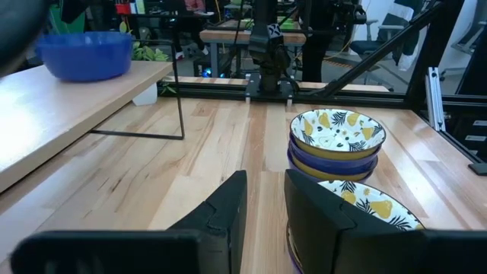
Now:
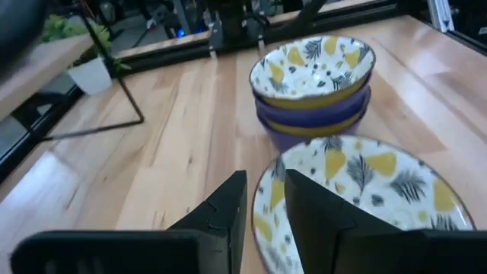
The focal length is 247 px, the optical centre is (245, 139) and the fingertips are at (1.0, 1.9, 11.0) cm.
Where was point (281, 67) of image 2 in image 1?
[312, 125]
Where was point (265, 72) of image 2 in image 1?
[300, 125]
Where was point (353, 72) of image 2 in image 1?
[366, 142]
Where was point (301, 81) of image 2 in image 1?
[324, 139]
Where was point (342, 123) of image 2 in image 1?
[353, 176]
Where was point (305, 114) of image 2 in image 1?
[328, 162]
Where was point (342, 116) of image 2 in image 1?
[354, 171]
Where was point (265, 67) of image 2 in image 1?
[301, 121]
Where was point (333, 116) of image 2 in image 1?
[348, 169]
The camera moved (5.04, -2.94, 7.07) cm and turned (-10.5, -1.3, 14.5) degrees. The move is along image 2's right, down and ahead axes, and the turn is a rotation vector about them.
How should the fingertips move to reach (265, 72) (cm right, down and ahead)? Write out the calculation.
Same point in image 1: (300, 125)
Lens distortion: small
Without the rotation = (300, 125) rotated by (10.5, 1.3, -14.5) degrees = (296, 64)
Disparity in x = 296 - 265 = 31 px
Pixels from centre = 296 - 245 = 51 px
Depth = (focal length * move right - pixels from centre * move ahead) / disparity = (247 * 5.04 - 51 * 7.07) / 31 = (1244.88 - 360.57) / 31 = 884.31 / 31 = 28.5 cm
Right of the camera = (x - centre x) * depth / focal length = (265 - 245) * 28.5 / 247 = 2.3 cm
Down from the camera = (y - centre y) * depth / focal length = (72 - 139) * 28.5 / 247 = -7.7 cm
Offset = (right, down, depth) - fingertips = (2.3, -7.7, 28.5) - (1.0, 1.9, 11.0) = (1.3, -9.6, 17.5) cm
Would closing now pinch that exact spot? no
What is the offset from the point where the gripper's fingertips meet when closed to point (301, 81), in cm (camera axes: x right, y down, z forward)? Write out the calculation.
Same point in image 1: (324, 139)
Lens distortion: small
Without the rotation = (324, 139) rotated by (10.5, 1.3, -14.5) degrees = (324, 72)
Disparity in x = 324 - 301 = 23 px
Pixels from centre = 324 - 245 = 79 px
Depth = (focal length * move right - pixels from centre * move ahead) / disparity = (247 * 5.04 - 79 * 7.07) / 23 = (1244.88 - 558.53) / 23 = 686.35 / 23 = 29.8 cm
Right of the camera = (x - centre x) * depth / focal length = (301 - 245) * 29.8 / 247 = 6.8 cm
Down from the camera = (y - centre y) * depth / focal length = (81 - 139) * 29.8 / 247 = -7.0 cm
Offset = (right, down, depth) - fingertips = (6.8, -7.0, 29.8) - (1.0, 1.9, 11.0) = (5.8, -8.9, 18.8) cm
Would closing now pinch that exact spot? no
